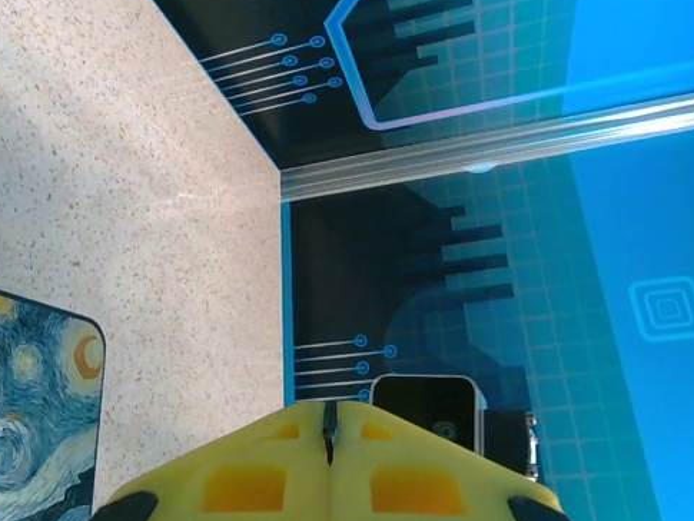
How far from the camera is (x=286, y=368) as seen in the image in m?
0.770

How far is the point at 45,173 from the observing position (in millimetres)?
340

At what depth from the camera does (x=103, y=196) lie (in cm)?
39.7

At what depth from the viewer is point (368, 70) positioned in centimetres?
66.7

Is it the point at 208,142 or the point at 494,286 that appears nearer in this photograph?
the point at 208,142

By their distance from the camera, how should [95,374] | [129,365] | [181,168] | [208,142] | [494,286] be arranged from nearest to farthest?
[95,374]
[129,365]
[181,168]
[208,142]
[494,286]

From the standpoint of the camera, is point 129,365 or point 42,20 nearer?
point 42,20

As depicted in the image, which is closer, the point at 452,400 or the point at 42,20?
the point at 452,400

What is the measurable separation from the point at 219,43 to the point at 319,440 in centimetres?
60.6

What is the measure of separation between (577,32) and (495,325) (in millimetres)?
370

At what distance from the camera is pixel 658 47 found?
667 mm

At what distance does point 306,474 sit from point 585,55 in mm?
725

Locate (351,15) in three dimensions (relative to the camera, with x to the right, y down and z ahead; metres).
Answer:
(0.004, -0.263, 0.583)

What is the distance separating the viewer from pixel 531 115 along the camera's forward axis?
77.7cm

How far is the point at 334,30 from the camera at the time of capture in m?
0.602

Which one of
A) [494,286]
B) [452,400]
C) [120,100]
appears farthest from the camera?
[494,286]

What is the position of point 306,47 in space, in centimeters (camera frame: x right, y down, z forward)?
(-4.6, -24.2, 62.2)

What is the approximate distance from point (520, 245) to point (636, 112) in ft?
0.796

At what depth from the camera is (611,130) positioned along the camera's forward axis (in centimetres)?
77.4

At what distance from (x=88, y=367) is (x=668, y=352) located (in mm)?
665

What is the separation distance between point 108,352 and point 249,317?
0.262m

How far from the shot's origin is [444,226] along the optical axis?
0.806 m

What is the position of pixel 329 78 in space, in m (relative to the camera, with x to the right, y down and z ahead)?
(-0.022, -0.225, 0.674)
